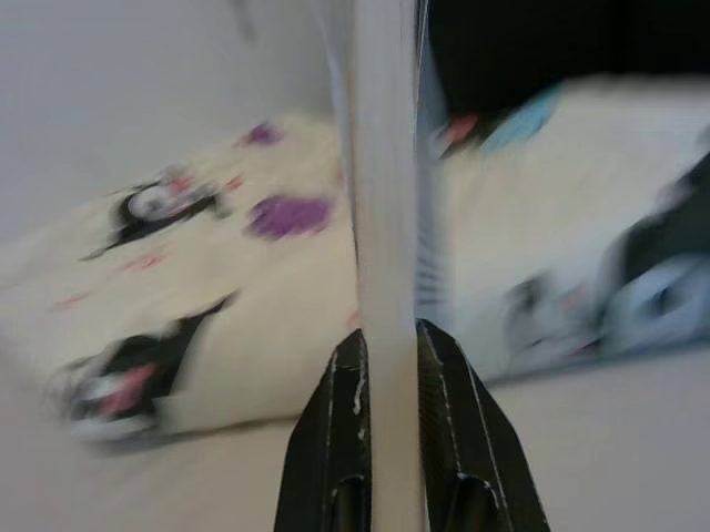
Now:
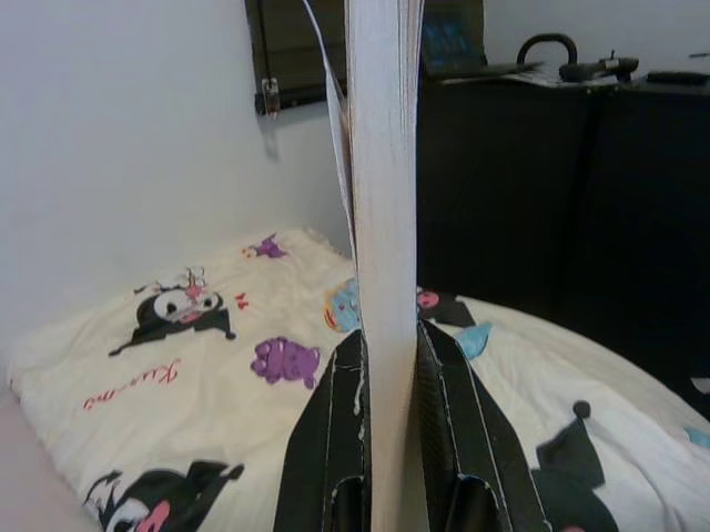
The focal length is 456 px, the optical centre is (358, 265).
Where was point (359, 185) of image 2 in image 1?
moved
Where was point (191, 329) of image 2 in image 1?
[177, 222]
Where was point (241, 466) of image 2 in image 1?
[231, 295]
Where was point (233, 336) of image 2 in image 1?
[225, 214]
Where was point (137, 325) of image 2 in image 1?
[111, 229]
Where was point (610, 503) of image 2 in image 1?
out of view
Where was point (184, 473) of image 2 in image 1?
[167, 335]
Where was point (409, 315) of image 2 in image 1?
moved
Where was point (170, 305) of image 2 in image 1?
[150, 205]
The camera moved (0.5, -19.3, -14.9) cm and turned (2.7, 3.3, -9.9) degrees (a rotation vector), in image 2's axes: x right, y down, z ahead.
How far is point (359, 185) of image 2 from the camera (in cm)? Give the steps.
In image 1: it moved, so can't triangulate
Depth ≈ 8.8 cm
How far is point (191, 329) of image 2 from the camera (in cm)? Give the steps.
In image 1: (177, 222)
Lens distortion: small
Without the rotation = (177, 222) rotated by (-2.7, -3.3, 9.9) degrees = (156, 209)
Parallax in y = 209 − 329 = -120 px
Pixels from centre = 209 − 265 = -56 px
Depth = (focal length × move down − pixels from centre × move ahead) / parallax = (456 × (-19.3) − (-56) × (-14.9)) / (-120) = (-8800.8 − 834.4) / (-120) = -9635.2 / (-120) = 80.3 cm
